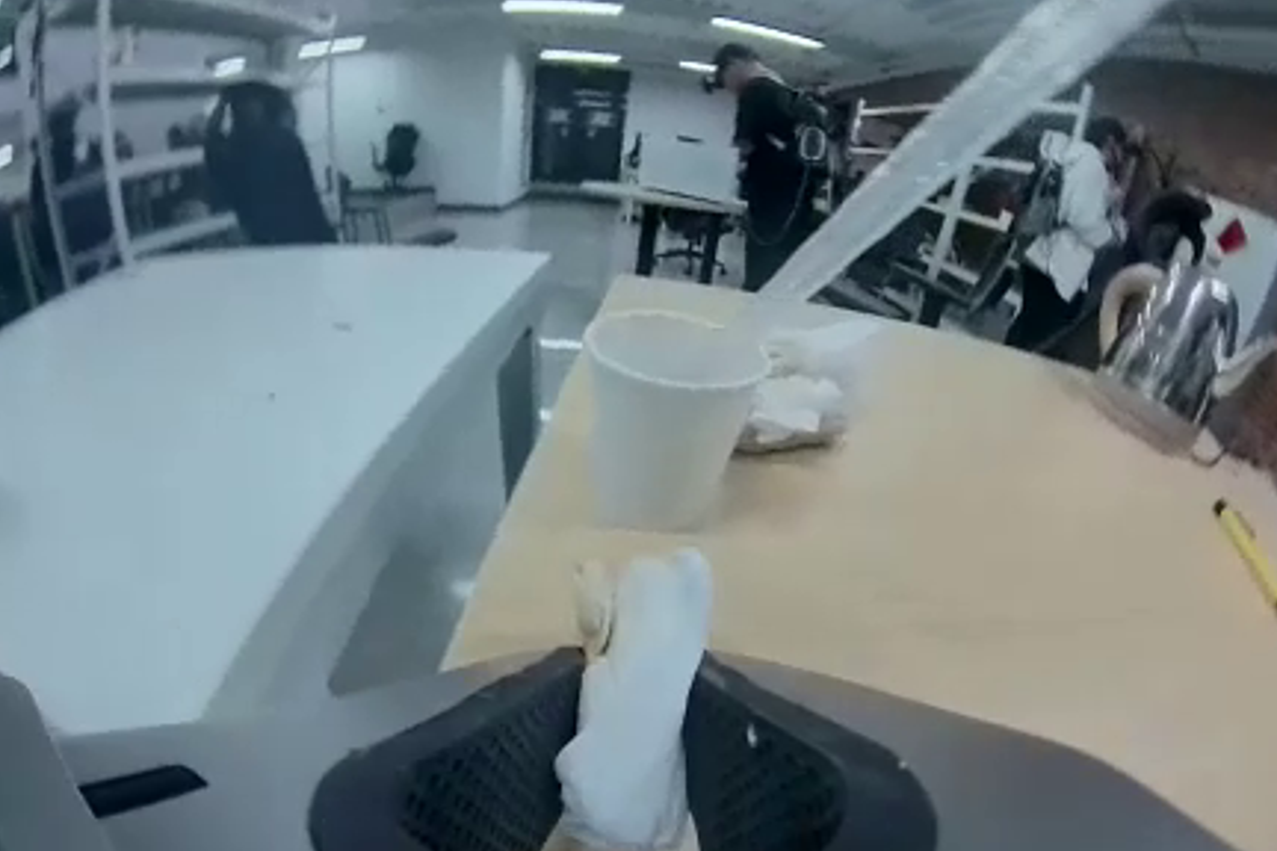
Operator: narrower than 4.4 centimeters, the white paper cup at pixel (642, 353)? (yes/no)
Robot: no
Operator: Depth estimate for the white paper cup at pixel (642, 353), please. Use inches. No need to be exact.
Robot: about 8 inches
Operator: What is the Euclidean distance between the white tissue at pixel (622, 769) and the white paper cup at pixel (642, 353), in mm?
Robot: about 157 millimeters
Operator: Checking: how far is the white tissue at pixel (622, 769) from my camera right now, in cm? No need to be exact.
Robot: about 9 centimeters
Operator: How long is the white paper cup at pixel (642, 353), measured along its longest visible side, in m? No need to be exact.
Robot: about 0.09 meters
